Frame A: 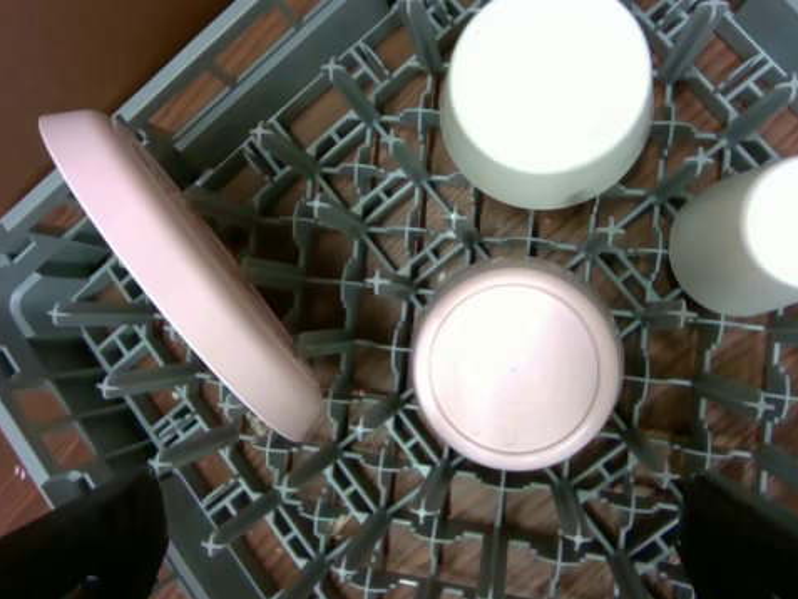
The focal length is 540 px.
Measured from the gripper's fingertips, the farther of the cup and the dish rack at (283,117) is the dish rack.
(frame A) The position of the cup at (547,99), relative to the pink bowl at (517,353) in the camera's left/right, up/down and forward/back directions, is 1 inch right, 5 inches up and 0 inches forward.
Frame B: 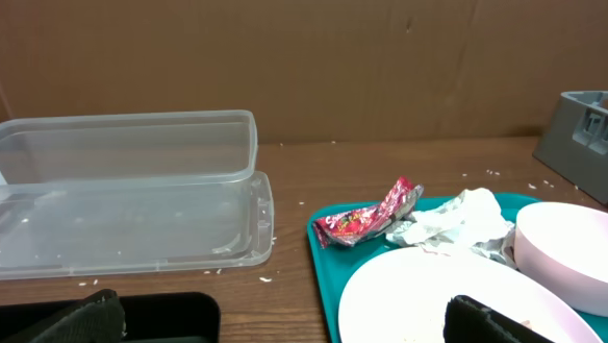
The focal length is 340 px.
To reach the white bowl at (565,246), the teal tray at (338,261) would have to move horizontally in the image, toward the right.
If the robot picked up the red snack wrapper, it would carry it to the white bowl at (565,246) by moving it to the right in the frame.
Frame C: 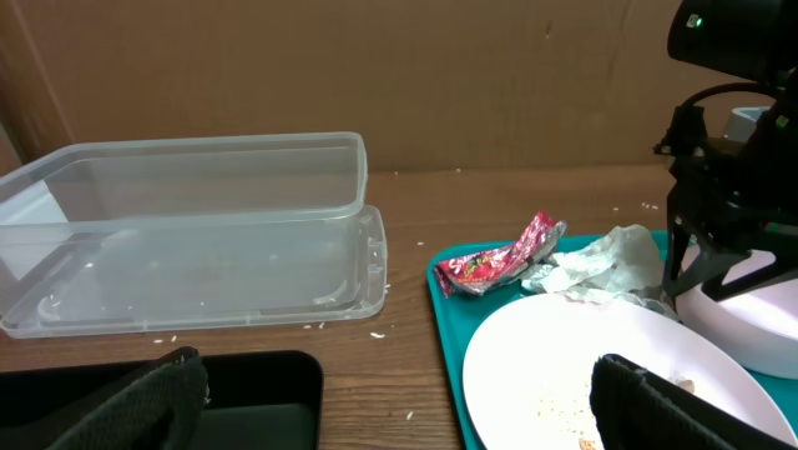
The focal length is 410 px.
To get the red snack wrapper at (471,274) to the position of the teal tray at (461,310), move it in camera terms 0 inches left, 1 inch down and 1 inch back.
